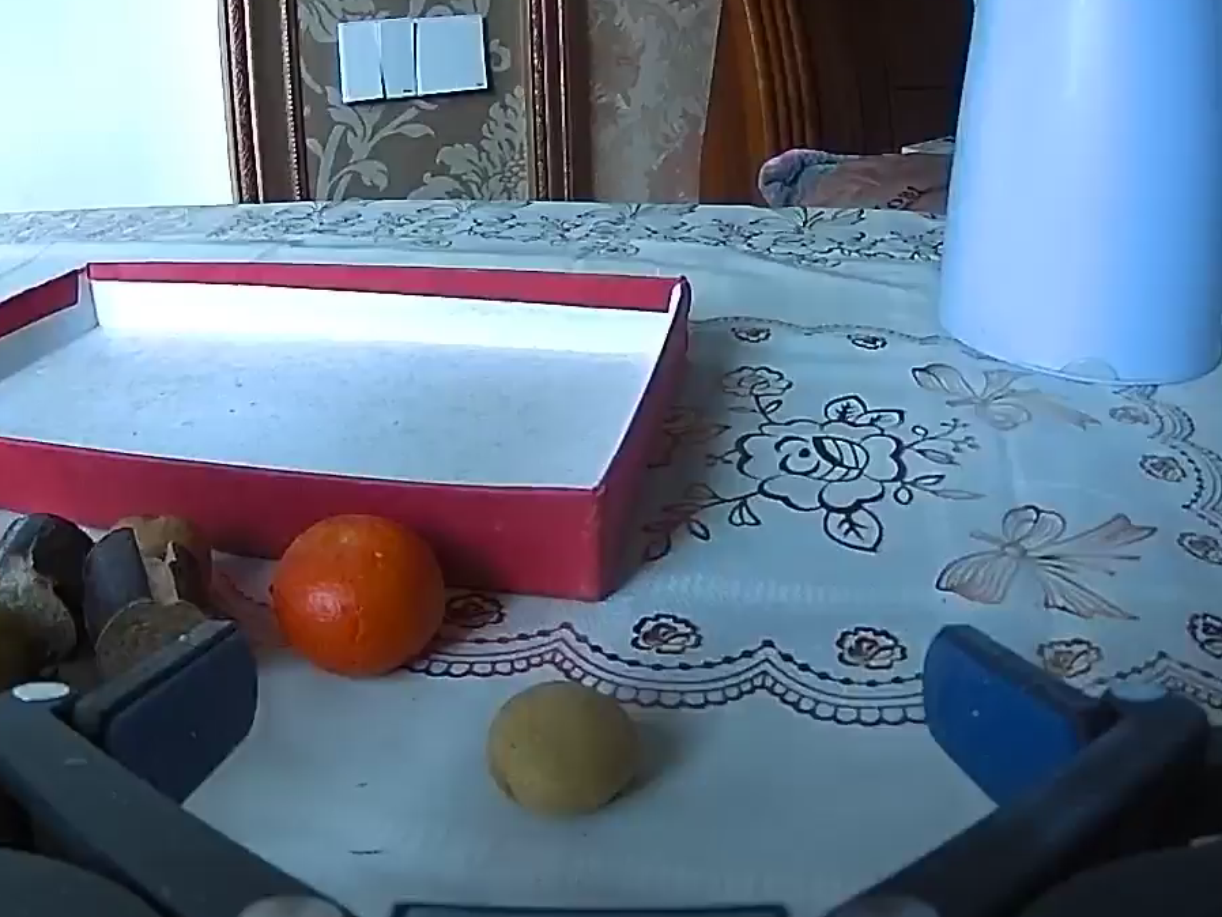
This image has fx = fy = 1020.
To grasp the yellow-brown fruit, what opening width is needed? Reply in plain English. Answer: I'd say 0.030 meters.
How far into the scene is the yellow-brown fruit, counting from the camera? Reply in plain English. Answer: The yellow-brown fruit sits about 0.192 meters away.
Do you think the pale blue electric kettle or the wooden chair is closer to the camera? Reply in plain English. Answer: The pale blue electric kettle, I think.
